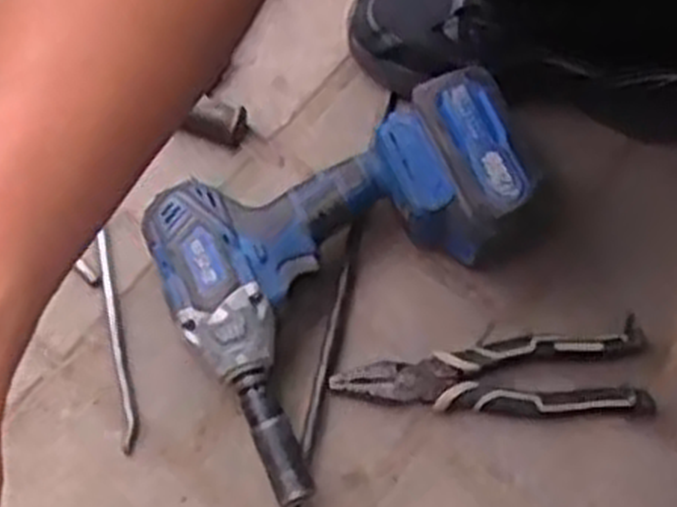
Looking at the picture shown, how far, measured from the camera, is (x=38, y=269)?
316 millimetres

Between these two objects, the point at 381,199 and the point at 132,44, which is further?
the point at 381,199

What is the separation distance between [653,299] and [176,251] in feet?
1.017

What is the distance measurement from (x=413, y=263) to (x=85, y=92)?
0.381 meters

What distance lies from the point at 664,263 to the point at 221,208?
0.967ft

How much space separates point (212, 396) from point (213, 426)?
0.018 meters

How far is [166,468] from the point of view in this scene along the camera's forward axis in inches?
25.28

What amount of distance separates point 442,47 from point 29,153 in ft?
1.378

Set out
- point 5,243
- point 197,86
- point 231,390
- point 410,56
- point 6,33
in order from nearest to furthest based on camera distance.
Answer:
point 5,243
point 6,33
point 197,86
point 231,390
point 410,56

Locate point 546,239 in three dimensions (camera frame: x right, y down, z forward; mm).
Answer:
(139, -10, 695)

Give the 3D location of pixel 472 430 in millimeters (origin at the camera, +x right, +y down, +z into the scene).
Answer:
(82, 109, 640)

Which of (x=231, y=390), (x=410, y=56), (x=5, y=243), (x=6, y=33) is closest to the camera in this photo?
(x=5, y=243)

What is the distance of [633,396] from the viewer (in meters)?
0.638

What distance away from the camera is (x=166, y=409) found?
652 mm

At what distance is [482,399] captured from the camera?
64.0 centimetres

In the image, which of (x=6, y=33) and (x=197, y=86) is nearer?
(x=6, y=33)

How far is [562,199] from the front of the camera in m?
0.705

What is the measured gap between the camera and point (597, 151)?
2.356 feet

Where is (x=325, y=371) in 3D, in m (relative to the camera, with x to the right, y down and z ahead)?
(-0.008, 0.074, 0.656)

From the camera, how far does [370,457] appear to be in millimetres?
640

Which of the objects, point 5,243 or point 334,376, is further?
point 334,376

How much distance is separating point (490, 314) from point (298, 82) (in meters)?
0.213

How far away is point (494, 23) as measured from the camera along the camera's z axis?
67.3 centimetres
